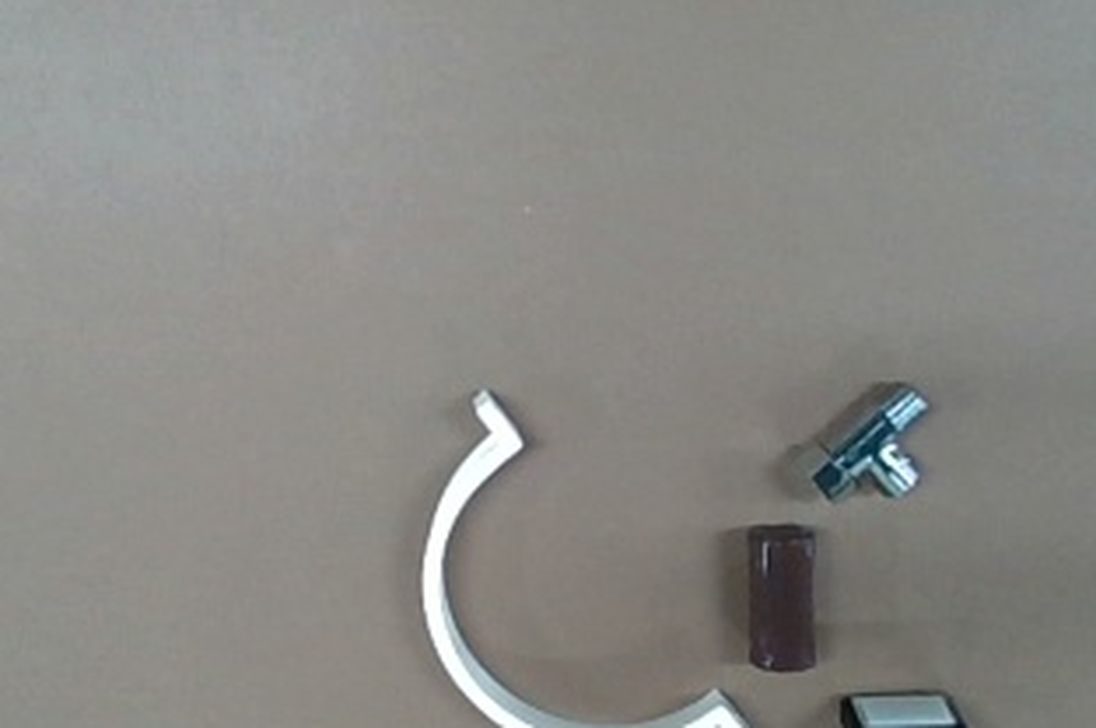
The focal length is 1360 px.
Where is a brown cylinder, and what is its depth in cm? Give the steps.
Location: (779, 544)
Opposite edges: (780, 526), (780, 670)
Apparent size = 670 − 526 = 144 px
Physical size ≈ 6.4 cm
Depth = focal length × physical size ÷ apparent size = 1360 × 6.4 ÷ 144 = 60.4 cm
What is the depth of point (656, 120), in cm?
58.4
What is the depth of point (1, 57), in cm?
60.0
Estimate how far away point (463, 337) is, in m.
0.607
